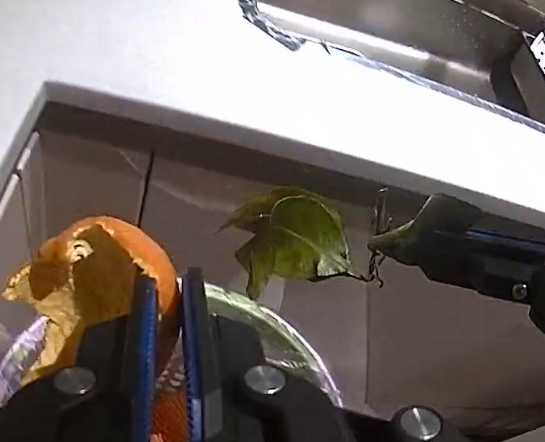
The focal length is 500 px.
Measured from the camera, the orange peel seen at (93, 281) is 4.8 in away.
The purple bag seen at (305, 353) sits 15.2 in from the camera.
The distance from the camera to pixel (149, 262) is 4.6 in.
